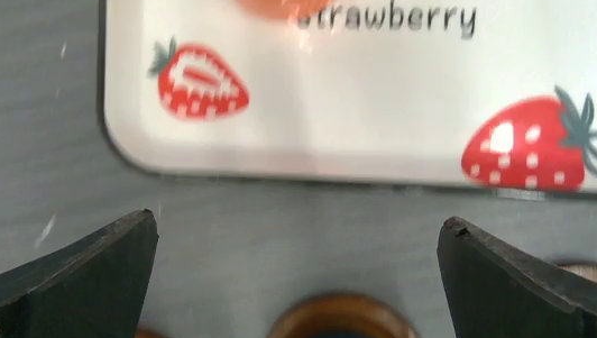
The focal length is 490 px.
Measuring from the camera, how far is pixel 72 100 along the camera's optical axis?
32.1cm

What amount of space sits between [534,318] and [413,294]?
22.6 centimetres

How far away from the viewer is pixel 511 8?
11.27 inches

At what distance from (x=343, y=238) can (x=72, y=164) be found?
0.19 meters

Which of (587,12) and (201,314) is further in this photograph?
(201,314)

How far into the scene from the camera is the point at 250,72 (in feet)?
1.00

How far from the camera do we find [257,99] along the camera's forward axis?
0.30 meters

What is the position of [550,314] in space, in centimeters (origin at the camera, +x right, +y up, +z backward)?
(4.3, -2.5, -8.2)

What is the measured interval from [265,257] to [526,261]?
22.5 cm

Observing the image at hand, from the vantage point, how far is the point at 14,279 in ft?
0.31

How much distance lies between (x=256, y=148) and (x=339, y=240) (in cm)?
7.8

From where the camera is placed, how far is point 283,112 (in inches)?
11.96

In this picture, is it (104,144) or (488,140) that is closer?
(488,140)

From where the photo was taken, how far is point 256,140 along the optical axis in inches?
12.05

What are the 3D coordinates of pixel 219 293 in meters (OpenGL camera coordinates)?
(-0.052, -0.082, -0.319)

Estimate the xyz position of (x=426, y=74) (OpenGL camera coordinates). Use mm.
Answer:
(78, 57, -294)

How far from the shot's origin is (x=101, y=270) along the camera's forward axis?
0.11 meters

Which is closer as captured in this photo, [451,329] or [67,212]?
[451,329]

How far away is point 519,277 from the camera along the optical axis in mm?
95

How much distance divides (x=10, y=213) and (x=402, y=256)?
0.26 metres

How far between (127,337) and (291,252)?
18.9cm
